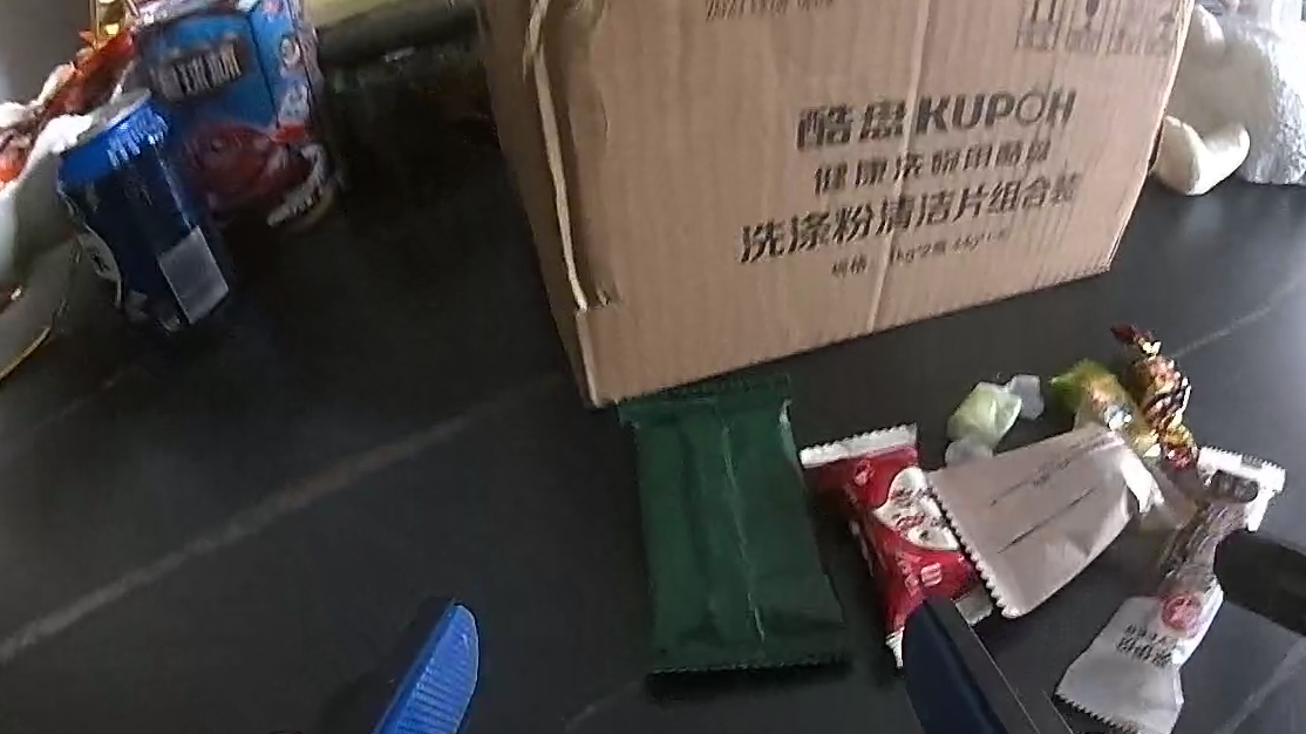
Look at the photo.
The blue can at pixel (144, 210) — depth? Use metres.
0.229 metres from the camera.

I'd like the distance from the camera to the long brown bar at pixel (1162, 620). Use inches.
It's roughly 6.1 inches from the lens.

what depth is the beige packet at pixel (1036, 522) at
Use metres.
0.177 metres from the camera.

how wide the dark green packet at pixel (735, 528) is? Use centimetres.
About 4.6 centimetres, judging by the image.

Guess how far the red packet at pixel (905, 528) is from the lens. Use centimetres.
It's roughly 17.7 centimetres from the lens.

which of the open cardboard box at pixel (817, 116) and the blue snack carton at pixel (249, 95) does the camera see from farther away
The blue snack carton, by depth.

